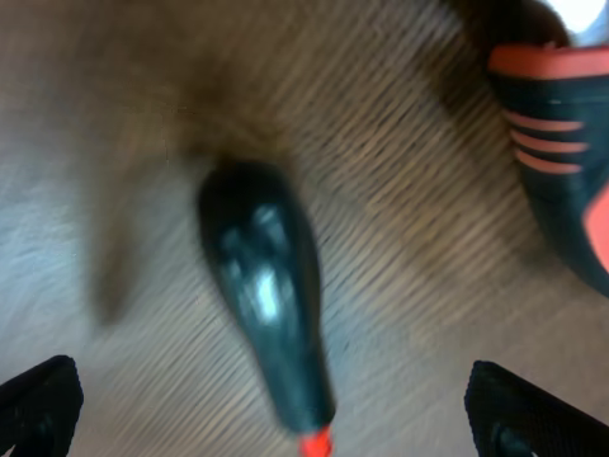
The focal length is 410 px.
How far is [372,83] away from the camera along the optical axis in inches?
3.14

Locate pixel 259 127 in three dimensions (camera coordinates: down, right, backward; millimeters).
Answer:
(-20, -9, -81)

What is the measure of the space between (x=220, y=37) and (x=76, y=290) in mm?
67

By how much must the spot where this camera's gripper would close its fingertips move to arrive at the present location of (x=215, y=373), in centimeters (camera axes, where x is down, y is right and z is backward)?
(0.7, -1.8, -2.2)

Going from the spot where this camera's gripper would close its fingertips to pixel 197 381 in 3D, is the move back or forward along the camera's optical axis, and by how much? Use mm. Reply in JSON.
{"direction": "forward", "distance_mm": 22}

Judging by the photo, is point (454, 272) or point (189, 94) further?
point (454, 272)

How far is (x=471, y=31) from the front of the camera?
0.077 m

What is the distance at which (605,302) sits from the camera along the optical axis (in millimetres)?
123

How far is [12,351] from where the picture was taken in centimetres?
10.1

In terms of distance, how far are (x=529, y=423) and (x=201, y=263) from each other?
0.072 m

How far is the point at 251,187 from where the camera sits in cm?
7.0

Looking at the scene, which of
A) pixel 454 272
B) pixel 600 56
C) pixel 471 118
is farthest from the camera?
pixel 454 272

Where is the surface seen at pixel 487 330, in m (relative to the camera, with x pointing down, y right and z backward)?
(0.029, 0.053, -0.123)

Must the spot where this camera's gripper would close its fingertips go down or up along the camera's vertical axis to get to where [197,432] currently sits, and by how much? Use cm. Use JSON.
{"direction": "down", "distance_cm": 3.1}

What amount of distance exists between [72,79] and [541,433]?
4.03 inches

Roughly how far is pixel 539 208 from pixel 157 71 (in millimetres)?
82

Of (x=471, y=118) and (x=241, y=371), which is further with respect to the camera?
(x=241, y=371)

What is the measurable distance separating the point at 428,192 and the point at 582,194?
0.092ft

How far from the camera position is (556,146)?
75mm

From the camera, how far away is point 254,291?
0.244 feet

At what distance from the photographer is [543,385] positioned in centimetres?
14.2

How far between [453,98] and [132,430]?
129 millimetres

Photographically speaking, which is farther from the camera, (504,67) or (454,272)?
(454,272)

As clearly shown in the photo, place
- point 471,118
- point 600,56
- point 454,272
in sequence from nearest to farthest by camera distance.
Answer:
point 600,56
point 471,118
point 454,272

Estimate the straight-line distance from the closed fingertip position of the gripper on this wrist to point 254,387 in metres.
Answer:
0.031

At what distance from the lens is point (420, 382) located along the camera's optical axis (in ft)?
0.431

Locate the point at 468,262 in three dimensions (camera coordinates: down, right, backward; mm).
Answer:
(9, 41, -107)
